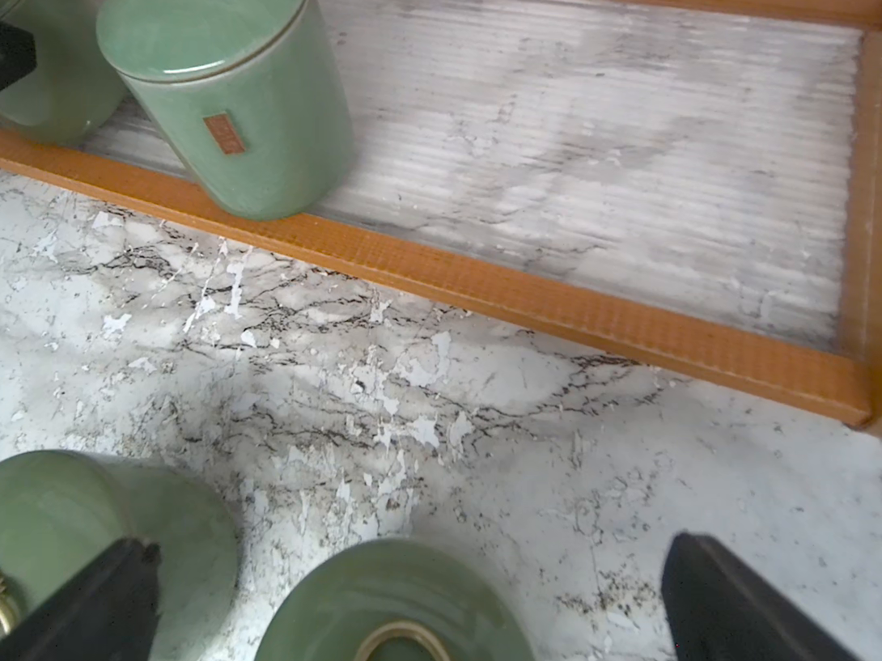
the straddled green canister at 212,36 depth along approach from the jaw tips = 0.128 m
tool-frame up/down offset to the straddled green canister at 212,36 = up by 0.071 m
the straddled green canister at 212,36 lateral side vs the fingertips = left
